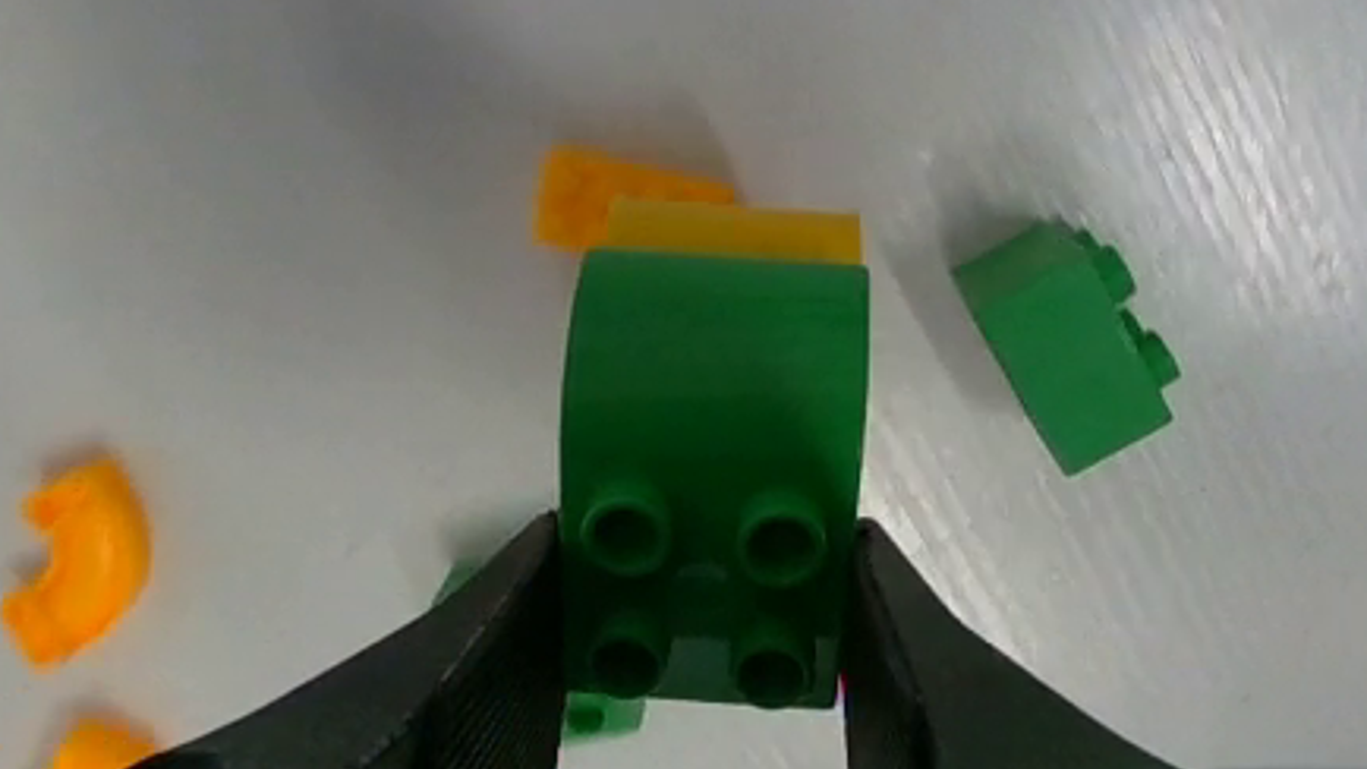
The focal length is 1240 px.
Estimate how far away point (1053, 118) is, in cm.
20.7
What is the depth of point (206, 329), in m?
0.222
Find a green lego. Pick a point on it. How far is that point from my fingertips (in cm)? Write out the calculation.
Where the fingertips would meet: at (705, 545), depth ≈ 14.9 cm
Green lego: at (703, 461), depth ≈ 12.9 cm
Ahead = object depth - fingertip depth = 12.9 - 14.9 = -2.0 cm
Right of the fingertips ≈ 0.1 cm
Down from the fingertips ≈ -1.1 cm
Distance = √(ahead² + right² + down²) = √((-2.0)² + 0.1² + (-1.1)²) = 2.3 cm
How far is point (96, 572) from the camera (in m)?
0.229
